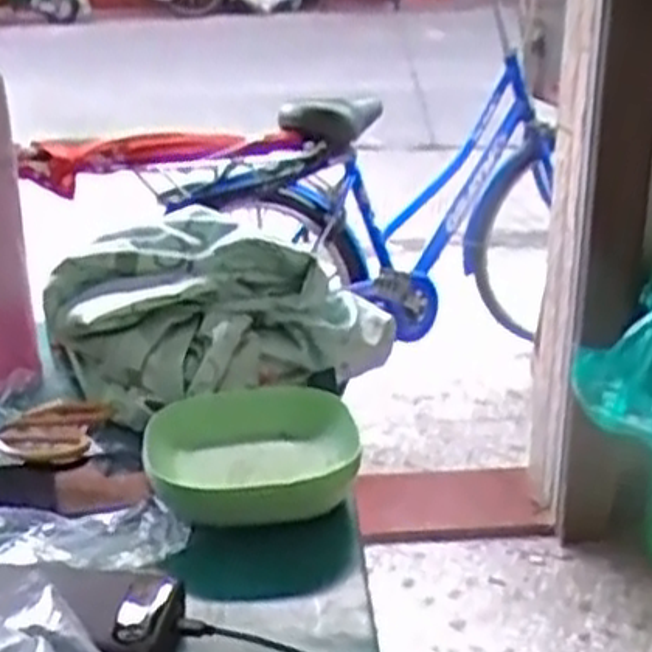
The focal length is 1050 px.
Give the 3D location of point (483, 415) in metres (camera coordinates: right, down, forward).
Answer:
(0.354, 0.201, 2.339)

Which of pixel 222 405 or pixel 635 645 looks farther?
pixel 635 645

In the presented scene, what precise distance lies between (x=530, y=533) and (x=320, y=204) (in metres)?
0.74

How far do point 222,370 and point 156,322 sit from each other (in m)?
0.07

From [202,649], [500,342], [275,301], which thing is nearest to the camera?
[202,649]

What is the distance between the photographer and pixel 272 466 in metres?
0.70

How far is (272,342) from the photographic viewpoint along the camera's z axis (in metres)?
0.83

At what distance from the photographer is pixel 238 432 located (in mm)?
754

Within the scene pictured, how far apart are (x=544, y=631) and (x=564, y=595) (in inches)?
4.37

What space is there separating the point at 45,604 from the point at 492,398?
196.7 centimetres

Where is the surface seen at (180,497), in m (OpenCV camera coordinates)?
(-0.090, 0.107, 0.646)

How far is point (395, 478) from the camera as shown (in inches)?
80.31

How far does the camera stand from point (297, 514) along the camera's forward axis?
2.179 feet

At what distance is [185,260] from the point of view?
0.82m

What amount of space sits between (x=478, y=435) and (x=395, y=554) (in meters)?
0.50

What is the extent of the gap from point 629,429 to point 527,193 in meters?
1.04

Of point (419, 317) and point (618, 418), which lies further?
point (419, 317)

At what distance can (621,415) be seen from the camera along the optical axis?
5.161ft

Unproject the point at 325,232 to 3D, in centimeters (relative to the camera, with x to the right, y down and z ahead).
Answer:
(-0.2, -18.3, 206.8)

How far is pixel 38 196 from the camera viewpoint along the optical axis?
71.67 inches

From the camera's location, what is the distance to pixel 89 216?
6.096 feet

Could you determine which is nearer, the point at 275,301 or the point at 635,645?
the point at 275,301

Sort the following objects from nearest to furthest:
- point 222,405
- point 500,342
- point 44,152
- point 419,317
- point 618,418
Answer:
point 222,405, point 618,418, point 44,152, point 419,317, point 500,342
